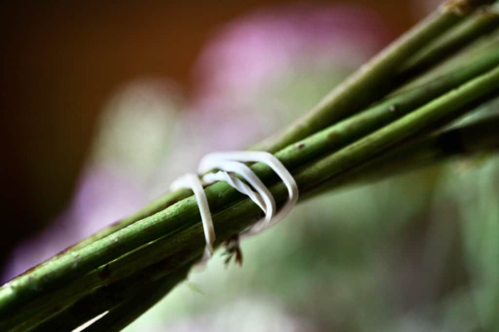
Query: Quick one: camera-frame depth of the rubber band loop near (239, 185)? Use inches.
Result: roughly 4.7 inches
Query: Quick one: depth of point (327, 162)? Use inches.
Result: roughly 4.8 inches
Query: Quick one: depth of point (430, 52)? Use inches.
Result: roughly 5.7 inches
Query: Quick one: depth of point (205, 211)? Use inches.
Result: roughly 4.5 inches
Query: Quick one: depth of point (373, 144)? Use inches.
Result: roughly 4.9 inches
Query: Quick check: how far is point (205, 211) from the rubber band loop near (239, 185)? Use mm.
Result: roughly 8 millimeters
